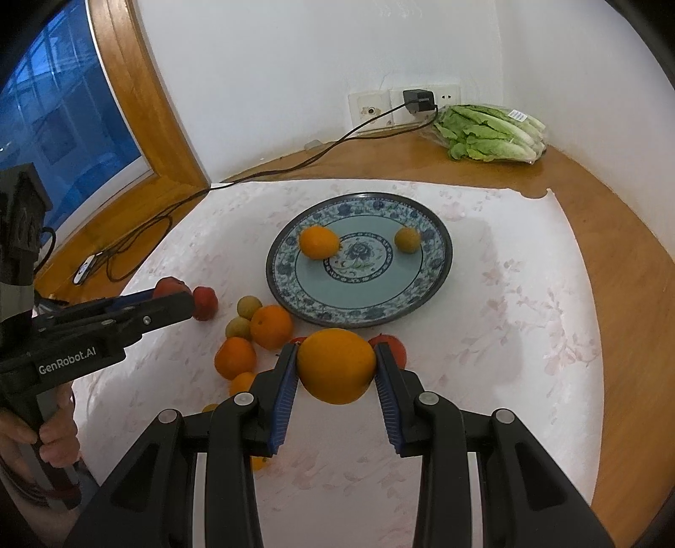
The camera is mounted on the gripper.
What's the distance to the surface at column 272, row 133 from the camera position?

45.3 cm

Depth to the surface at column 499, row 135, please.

31.1 cm

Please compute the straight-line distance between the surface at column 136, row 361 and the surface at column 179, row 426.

25.0 cm

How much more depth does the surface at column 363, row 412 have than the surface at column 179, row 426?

10.3 cm

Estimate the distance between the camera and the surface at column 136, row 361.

22.4 cm

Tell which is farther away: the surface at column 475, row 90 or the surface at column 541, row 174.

The surface at column 475, row 90

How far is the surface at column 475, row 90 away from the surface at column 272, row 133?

48.7 cm

